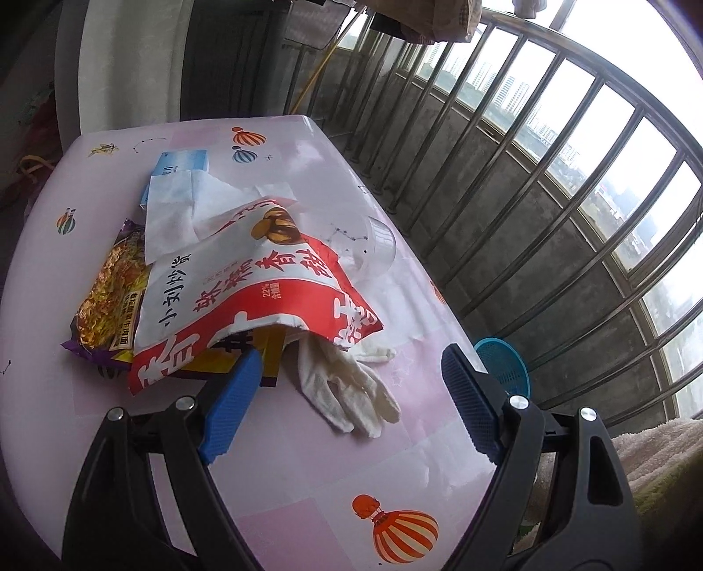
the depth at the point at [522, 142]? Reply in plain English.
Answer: I'd estimate 64.3 cm.
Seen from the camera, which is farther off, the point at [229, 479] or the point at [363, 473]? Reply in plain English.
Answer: Farther: the point at [363, 473]
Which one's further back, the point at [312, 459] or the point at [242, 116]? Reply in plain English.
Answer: The point at [242, 116], by depth.
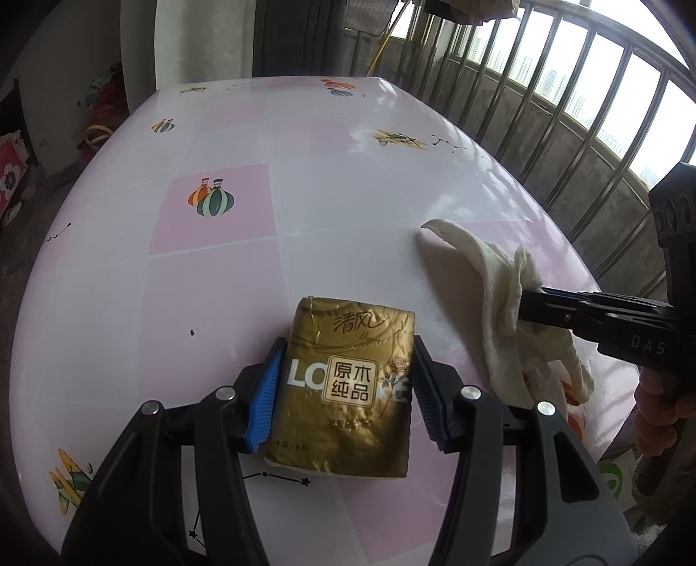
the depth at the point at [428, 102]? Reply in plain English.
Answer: I'd estimate 124.8 cm.
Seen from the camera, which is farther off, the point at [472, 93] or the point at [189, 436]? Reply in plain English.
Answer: Farther: the point at [472, 93]
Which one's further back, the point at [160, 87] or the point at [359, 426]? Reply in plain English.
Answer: The point at [160, 87], by depth.
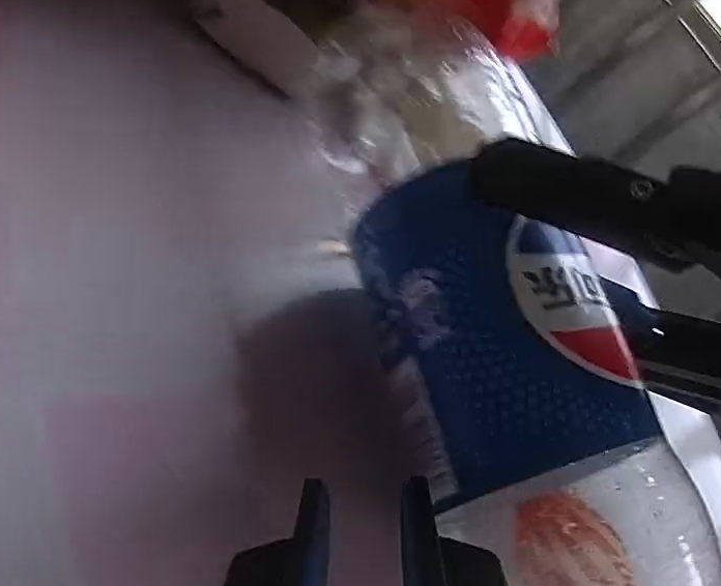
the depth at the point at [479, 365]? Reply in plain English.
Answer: I'd estimate 13.2 cm.
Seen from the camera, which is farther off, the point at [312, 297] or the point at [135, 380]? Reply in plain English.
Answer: Farther: the point at [312, 297]
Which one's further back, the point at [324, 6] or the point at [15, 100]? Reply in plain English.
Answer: The point at [324, 6], by depth.
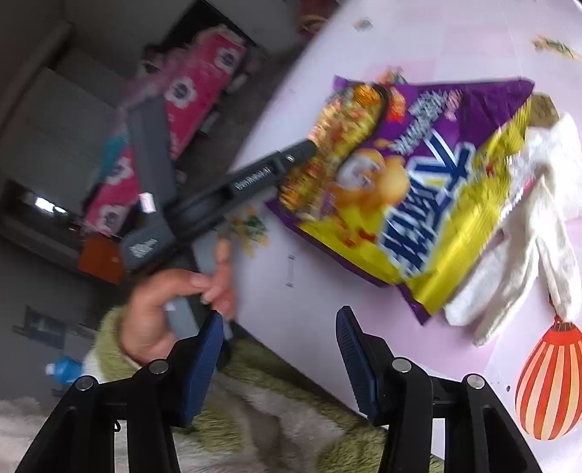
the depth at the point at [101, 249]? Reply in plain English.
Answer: I'd estimate 190.6 cm.
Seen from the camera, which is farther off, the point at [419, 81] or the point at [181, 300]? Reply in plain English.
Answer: Farther: the point at [419, 81]
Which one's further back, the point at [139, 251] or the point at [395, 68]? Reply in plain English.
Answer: The point at [395, 68], by depth.
